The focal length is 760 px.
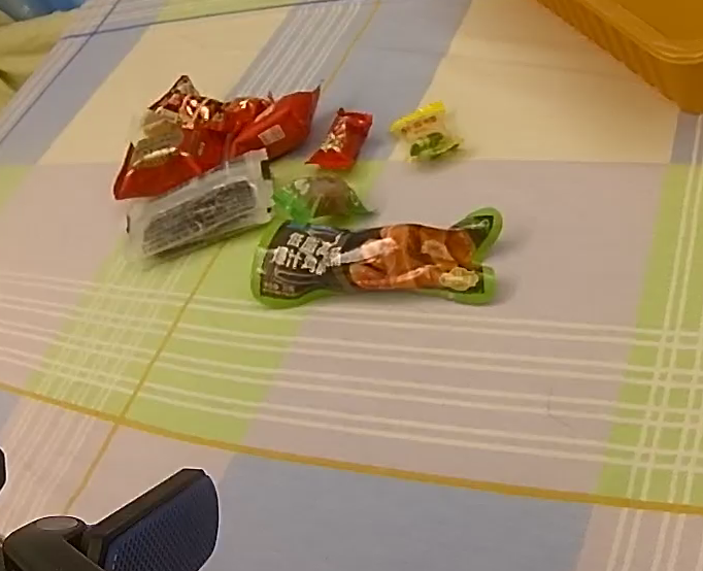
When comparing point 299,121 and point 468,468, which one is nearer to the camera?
point 468,468

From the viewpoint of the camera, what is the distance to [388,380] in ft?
1.035

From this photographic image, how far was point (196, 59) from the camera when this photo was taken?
562mm

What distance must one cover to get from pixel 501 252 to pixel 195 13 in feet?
1.319

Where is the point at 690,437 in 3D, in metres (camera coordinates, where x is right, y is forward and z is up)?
(0.119, 0.252, -0.054)

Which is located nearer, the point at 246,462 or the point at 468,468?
the point at 468,468

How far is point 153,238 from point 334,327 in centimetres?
12.3

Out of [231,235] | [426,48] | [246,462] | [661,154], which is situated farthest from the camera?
[426,48]

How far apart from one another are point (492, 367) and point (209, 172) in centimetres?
19.8

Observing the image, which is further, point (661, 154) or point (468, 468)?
point (661, 154)

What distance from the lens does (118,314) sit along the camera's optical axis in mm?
402

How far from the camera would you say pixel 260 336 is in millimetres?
355

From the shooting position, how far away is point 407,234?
1.077 feet

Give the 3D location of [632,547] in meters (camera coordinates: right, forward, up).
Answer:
(0.092, 0.235, -0.088)

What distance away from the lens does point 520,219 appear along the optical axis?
1.146 feet

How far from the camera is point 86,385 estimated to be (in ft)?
1.233

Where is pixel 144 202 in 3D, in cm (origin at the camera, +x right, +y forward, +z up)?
(-11.7, 42.5, 4.6)

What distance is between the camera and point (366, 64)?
47.6 cm

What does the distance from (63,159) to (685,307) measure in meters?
0.437

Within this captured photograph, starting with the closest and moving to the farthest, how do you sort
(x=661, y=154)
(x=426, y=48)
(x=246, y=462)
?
1. (x=246, y=462)
2. (x=661, y=154)
3. (x=426, y=48)

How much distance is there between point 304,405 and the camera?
0.322 m

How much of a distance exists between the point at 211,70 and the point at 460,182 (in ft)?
0.813

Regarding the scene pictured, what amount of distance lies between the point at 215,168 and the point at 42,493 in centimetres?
20.4
